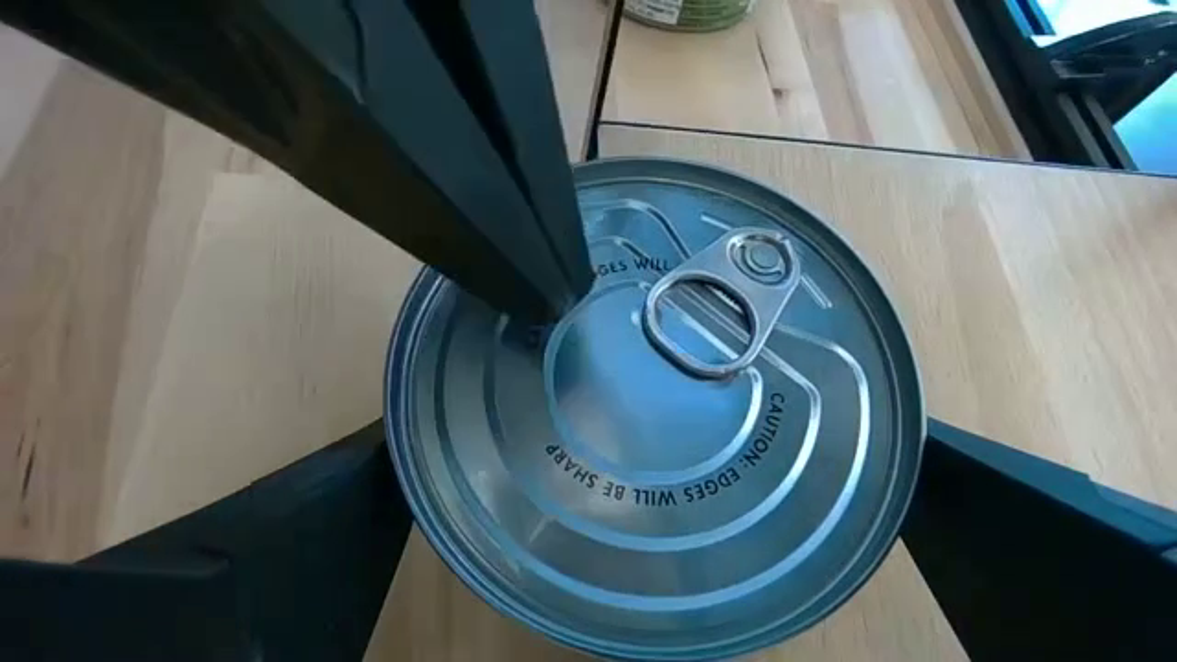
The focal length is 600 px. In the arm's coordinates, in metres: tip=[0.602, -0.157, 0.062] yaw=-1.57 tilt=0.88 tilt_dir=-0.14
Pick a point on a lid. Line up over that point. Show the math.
Lid: at (635, 409)
Going straight down, the gripper lands at: (655, 432)
Offset right in the image ≈ -0.007 m
Offset up in the image ≈ -0.002 m
Image right, in the arm's axes = (cos(yaw), sin(yaw)) = (cos(-1.57), sin(-1.57)) = (0.001, -1.000)
Image up, in the arm's axes = (-sin(yaw), cos(yaw)) = (1.000, 0.001)
Move = offset right * image right + offset up * image up = -0.007 * (0.001, -1.000) + (-0.002) * (1.000, 0.001) = (-0.002, 0.007) m
New position = tip + move = (0.602, -0.157) + (-0.002, 0.007) = (0.600, -0.150) m
Length of the move = sqrt((-0.002)^2 + 0.007^2) = 0.007 m
Lined up already (within 0.02 m)? 0.007 < 0.02, so yes
